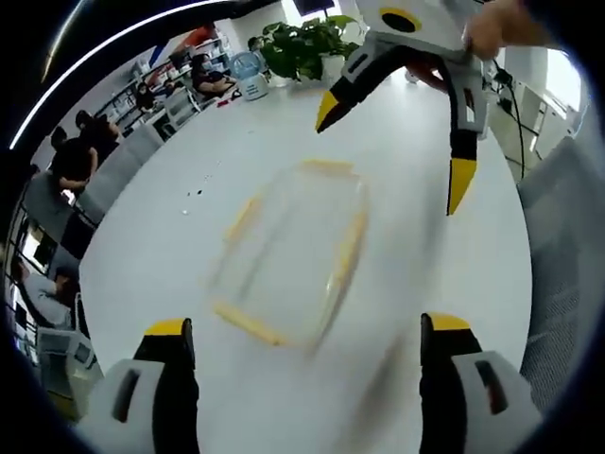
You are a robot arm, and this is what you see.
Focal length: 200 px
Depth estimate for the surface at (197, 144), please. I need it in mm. ~530 mm
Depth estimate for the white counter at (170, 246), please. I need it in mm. ~302 mm
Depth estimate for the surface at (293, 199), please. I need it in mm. ~292 mm
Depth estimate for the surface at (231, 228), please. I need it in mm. ~288 mm
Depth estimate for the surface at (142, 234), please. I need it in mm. ~352 mm
